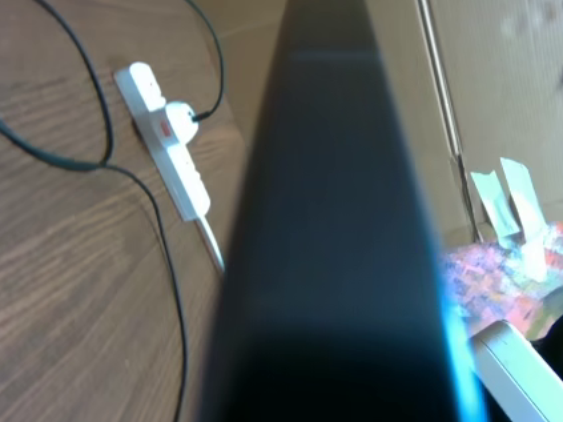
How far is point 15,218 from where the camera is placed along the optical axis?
0.352 meters

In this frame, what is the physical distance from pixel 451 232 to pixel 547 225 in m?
0.229

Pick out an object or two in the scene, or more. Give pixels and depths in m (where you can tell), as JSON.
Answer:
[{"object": "socket", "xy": [165, 133], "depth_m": 0.543}, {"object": "phone", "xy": [330, 254]}]

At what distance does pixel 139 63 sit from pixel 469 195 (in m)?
0.736

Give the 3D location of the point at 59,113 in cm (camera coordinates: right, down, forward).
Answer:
(-20.8, -9.1, 43.3)

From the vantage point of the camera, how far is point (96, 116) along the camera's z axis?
19.10 inches

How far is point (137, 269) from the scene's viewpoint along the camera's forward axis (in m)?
0.476

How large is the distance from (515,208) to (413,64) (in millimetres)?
414

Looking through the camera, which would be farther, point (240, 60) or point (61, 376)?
point (240, 60)

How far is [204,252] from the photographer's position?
629 mm

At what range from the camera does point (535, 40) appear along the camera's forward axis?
2.718ft

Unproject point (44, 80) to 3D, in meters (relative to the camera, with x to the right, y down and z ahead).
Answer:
(-0.218, -0.121, 0.428)

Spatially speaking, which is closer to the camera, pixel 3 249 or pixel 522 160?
pixel 3 249

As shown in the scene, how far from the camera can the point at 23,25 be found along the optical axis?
1.391 ft

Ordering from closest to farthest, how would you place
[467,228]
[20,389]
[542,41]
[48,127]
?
[20,389], [48,127], [542,41], [467,228]

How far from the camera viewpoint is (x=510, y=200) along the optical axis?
95.4 cm

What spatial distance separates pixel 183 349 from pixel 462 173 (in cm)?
72.8

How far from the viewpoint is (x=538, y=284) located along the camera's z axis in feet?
3.327
